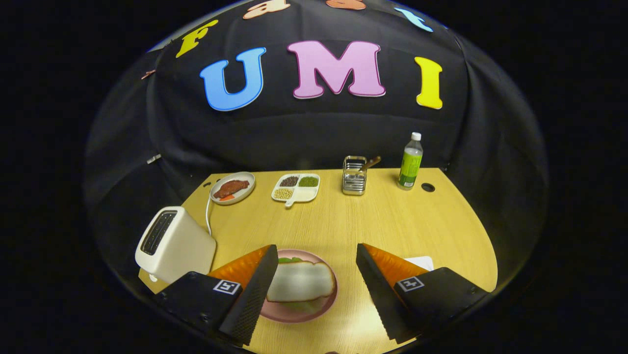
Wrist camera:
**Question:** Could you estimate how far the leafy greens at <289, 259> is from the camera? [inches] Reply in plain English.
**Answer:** It's roughly 12.3 in from the lens.

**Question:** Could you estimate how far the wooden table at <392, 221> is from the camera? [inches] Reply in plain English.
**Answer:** It's roughly 15.7 in from the lens.

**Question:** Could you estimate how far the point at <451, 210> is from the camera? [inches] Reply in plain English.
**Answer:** It's roughly 15.0 in from the lens.

